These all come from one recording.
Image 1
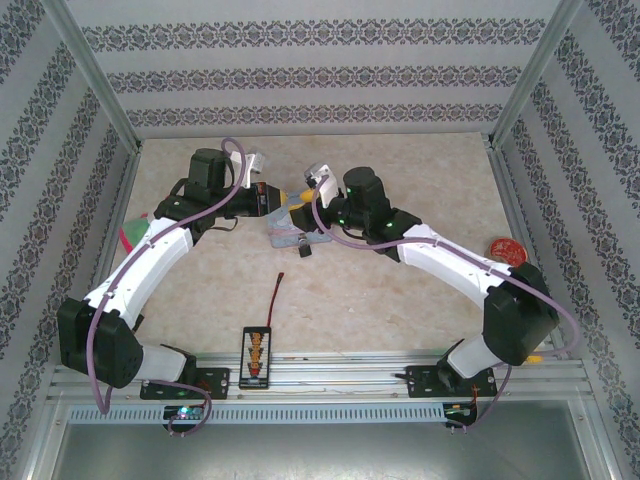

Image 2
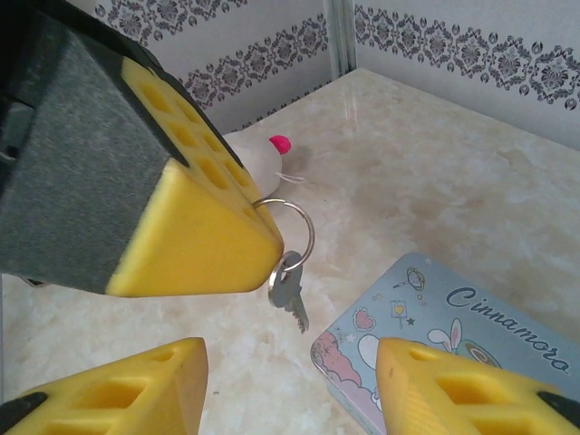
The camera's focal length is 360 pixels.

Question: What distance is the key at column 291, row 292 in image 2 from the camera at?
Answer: 10.5 cm

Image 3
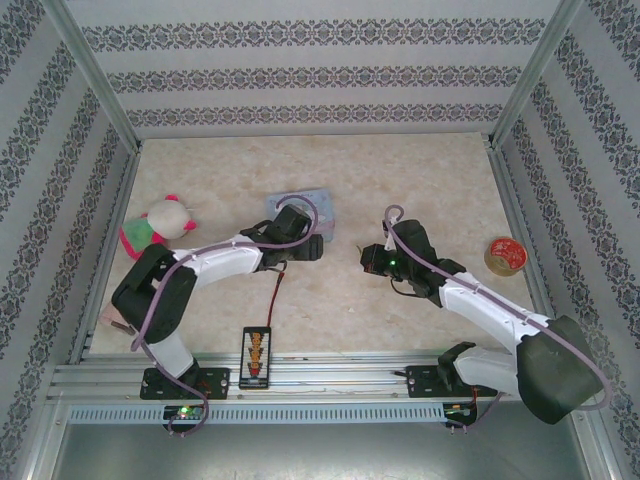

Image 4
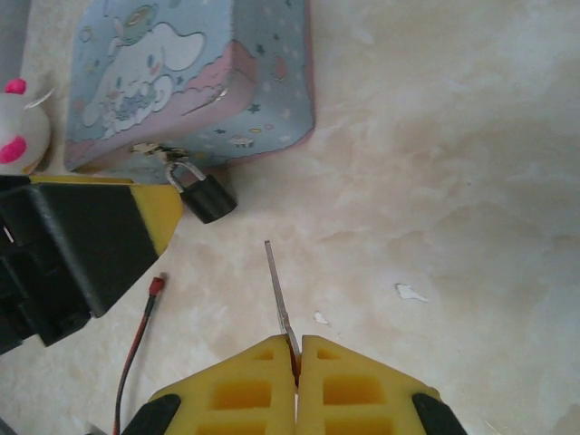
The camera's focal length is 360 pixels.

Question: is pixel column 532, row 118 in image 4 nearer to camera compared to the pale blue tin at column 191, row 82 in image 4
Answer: Yep

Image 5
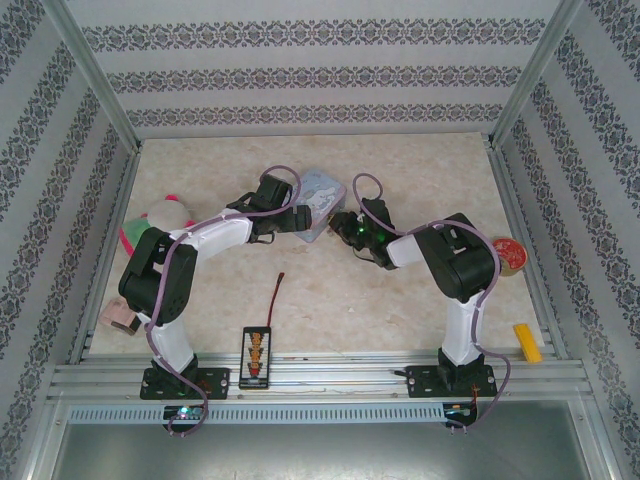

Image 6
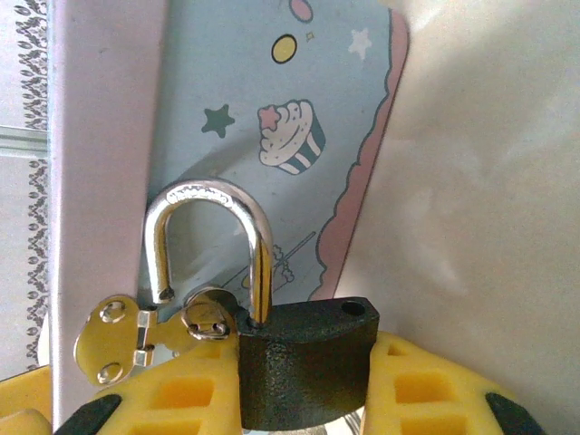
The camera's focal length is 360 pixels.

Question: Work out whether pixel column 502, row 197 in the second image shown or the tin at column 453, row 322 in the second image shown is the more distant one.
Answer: Pixel column 502, row 197 in the second image shown

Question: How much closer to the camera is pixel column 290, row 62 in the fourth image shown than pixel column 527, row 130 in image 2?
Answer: 29.1 cm

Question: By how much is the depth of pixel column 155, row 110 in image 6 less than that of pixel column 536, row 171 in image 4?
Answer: 8.1 cm

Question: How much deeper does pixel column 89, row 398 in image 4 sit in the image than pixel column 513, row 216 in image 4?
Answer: 18.2 cm

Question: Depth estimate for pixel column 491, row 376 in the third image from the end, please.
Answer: 15.0 cm

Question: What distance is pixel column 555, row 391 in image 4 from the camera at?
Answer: 13.7 cm

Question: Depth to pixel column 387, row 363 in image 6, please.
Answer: 7.6 cm

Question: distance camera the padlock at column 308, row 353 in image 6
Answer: 7.5 cm

